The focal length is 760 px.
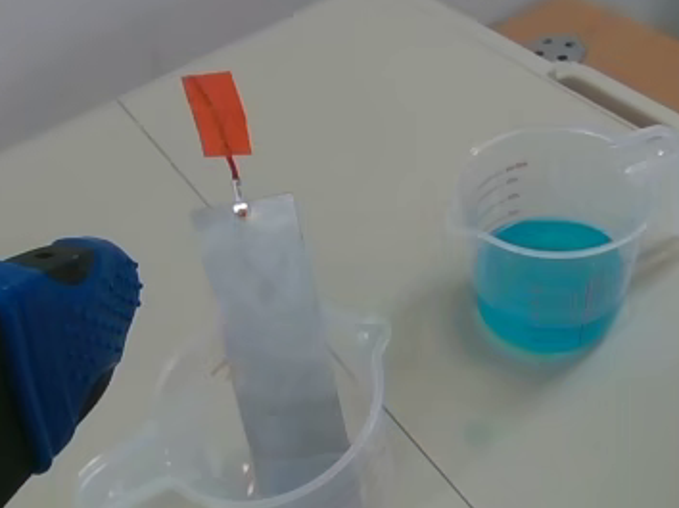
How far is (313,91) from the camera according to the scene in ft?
1.883

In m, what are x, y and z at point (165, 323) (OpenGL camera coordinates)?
(-0.099, -0.039, -0.435)

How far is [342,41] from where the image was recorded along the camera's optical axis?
61.9 centimetres

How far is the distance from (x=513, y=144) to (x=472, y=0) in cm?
65.0

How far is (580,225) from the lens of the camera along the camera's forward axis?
403 millimetres

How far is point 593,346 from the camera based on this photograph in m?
0.379

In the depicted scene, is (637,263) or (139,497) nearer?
(139,497)

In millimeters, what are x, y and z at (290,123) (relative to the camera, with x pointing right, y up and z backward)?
(-35, 95, -551)

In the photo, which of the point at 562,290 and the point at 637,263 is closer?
the point at 562,290

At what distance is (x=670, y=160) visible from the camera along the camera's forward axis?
1.191 feet

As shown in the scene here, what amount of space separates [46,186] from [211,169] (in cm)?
12.1

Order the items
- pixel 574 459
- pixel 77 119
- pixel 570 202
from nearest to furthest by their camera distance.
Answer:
pixel 574 459
pixel 570 202
pixel 77 119

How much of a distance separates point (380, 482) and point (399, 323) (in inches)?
3.79

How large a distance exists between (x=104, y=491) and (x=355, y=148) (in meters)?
0.298

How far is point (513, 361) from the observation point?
1.248 feet

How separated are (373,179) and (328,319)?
201 millimetres

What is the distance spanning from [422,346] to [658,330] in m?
0.120

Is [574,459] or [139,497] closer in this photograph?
[139,497]

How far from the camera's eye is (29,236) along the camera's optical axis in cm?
50.7

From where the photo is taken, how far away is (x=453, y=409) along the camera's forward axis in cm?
36.7

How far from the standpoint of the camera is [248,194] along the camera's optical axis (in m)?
0.502

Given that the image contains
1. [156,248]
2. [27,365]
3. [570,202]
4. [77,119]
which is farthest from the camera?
[77,119]

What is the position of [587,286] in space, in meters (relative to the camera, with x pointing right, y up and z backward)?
(0.114, -0.015, -0.344)
